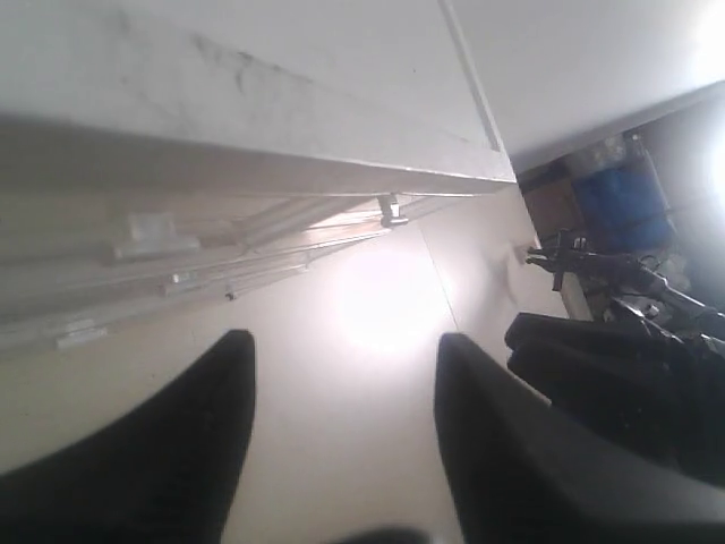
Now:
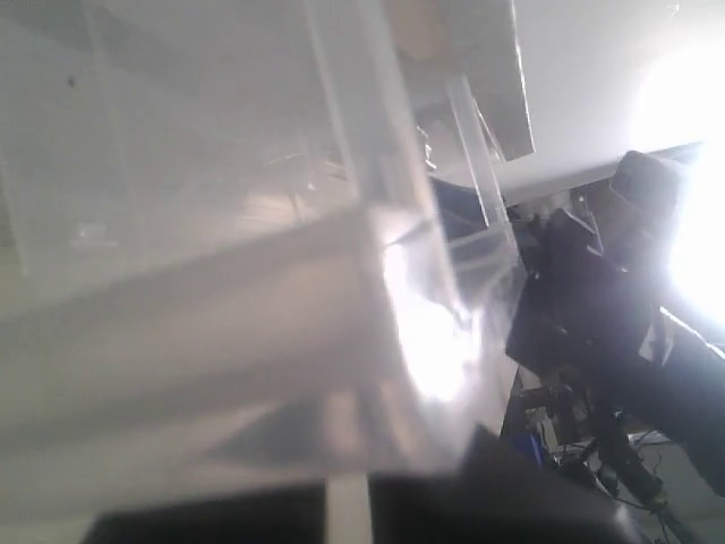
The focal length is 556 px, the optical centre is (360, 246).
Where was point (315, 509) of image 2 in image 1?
on the gripper
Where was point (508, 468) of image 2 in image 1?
on the gripper
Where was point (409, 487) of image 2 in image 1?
on the gripper
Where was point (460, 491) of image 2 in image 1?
on the gripper
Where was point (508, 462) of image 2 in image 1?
on the gripper
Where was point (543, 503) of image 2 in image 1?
on the gripper
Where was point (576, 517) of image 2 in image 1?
on the gripper
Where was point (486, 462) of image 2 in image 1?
on the gripper
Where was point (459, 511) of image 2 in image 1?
on the gripper
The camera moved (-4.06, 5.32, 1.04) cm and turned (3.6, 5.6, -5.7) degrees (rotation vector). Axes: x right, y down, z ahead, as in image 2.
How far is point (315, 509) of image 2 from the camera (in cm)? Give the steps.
Match in image 1: it moves with the camera, so can't triangulate
Depth by eye ≈ 5.5 cm
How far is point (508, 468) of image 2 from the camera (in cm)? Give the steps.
Match in image 1: it moves with the camera, so can't triangulate
Depth by eye ≈ 6.7 cm
